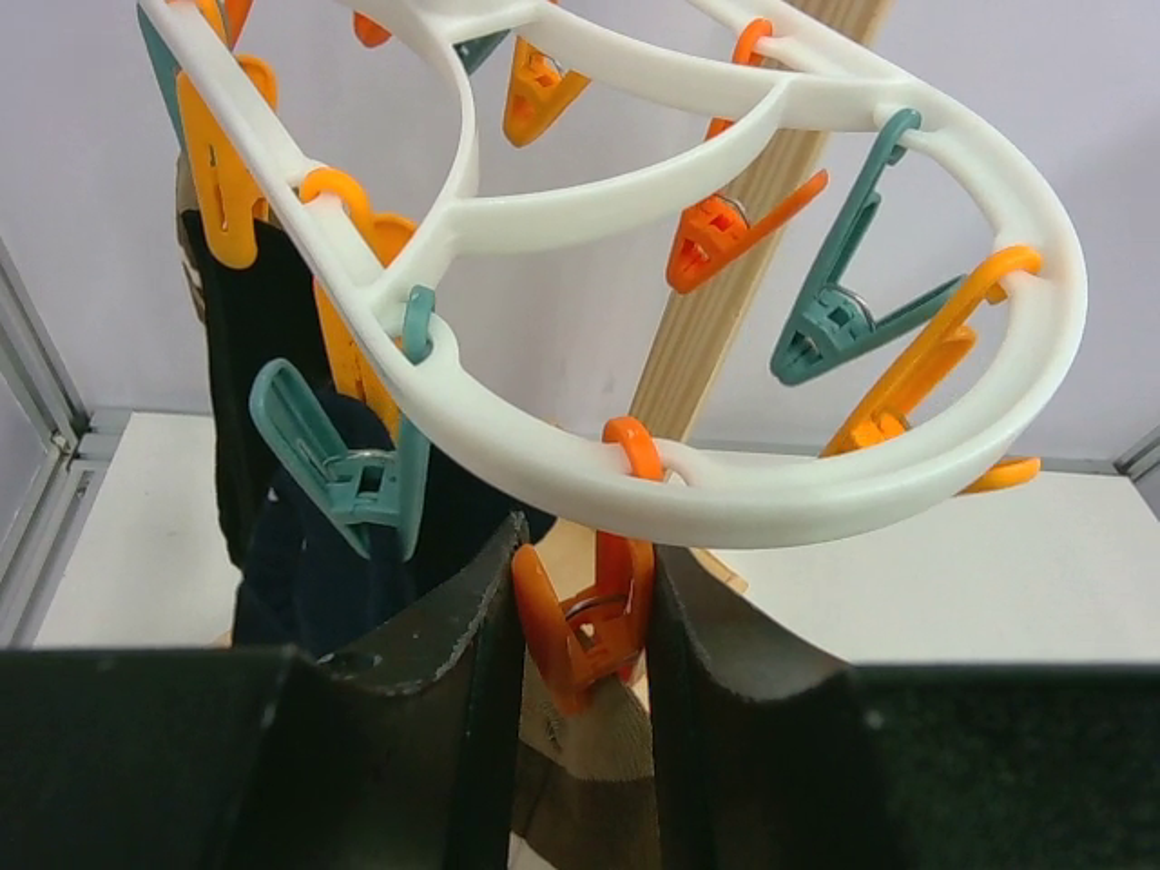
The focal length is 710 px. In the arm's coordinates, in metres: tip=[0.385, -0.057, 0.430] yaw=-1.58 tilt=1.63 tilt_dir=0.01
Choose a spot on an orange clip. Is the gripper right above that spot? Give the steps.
Orange clip: at (589, 624)
Spot straight below the gripper: below the image
Error right in the image ≈ -0.001 m
Error up in the image ≈ -0.029 m (measured in the arm's xy plane; from this camera angle, the point appears above the landing spot)
Image right, in the arm's axes = (cos(yaw), sin(yaw)) = (cos(-1.58), sin(-1.58)) = (-0.009, -1.000)
Image up, in the arm's axes = (-sin(yaw), cos(yaw)) = (1.000, -0.009)
Move = error right × image right + error up × image up = -0.001 × (-0.009, -1.000) + (-0.029) × (1.000, -0.009) = (-0.029, 0.001) m
Target = tip + move = (0.385, -0.057) + (-0.029, 0.001) = (0.356, -0.056) m
Length of the move = √((-0.029)² + 0.001²) = 0.029 m
Lined up (within 0.02 m)? 0.029 ≥ 0.02, so no
